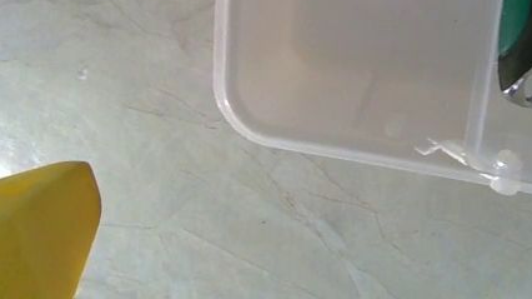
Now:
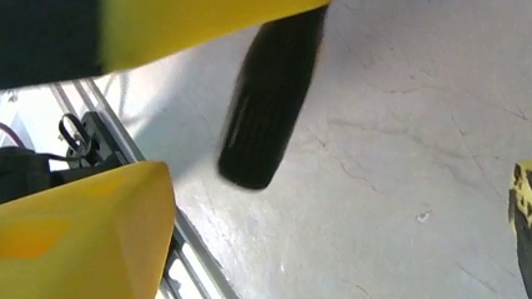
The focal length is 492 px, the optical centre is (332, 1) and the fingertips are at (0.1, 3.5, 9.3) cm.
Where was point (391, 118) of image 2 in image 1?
out of view
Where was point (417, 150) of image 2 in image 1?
[55, 10]
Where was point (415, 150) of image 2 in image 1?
[53, 11]
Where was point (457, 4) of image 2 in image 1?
out of view
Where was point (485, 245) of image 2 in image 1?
[143, 78]
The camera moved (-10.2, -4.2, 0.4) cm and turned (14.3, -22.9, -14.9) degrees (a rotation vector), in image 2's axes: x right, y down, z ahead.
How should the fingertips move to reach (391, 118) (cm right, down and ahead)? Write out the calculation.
Match in image 1: out of view, so can't triangulate
Estimated depth ≈ 33.7 cm
Right of the camera = (x − centre x) × depth ÷ focal length = (391 − 332) × 33.7 ÷ 492 = 4.0 cm
Down from the camera = (y − centre y) × depth ÷ focal length = (118 − 1) × 33.7 ÷ 492 = 8.0 cm
From the fingertips = (right, down, depth) − fingertips = (4.0, 8.0, 33.7) − (0.1, 3.5, 9.3) = (3.9, 4.5, 24.4) cm
Between the fingers? no
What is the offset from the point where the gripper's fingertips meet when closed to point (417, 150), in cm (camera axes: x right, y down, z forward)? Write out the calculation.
Match in image 1: (55, 10)
Lens distortion: small
Without the rotation = (55, 10) rotated by (-14.3, 22.9, 14.9) degrees = (263, 86)
Disparity in x = 263 − 417 = -154 px
Pixels from centre = 263 − 332 = -69 px
Depth = (focal length × move right − pixels from centre × move ahead) ÷ disparity = (492 × (-10.2) − (-69) × 0.4) ÷ (-154) = (-5018.4 − (-27.6)) ÷ (-154) = -4990.8 ÷ (-154) = 32.4 cm
Right of the camera = (x − centre x) × depth ÷ focal length = (417 − 332) × 32.4 ÷ 492 = 5.6 cm
Down from the camera = (y − centre y) × depth ÷ focal length = (150 − 1) × 32.4 ÷ 492 = 9.8 cm
From the fingertips = (right, down, depth) − fingertips = (5.6, 9.8, 32.4) − (0.1, 3.5, 9.3) = (5.5, 6.3, 23.1) cm
Between the fingers? no
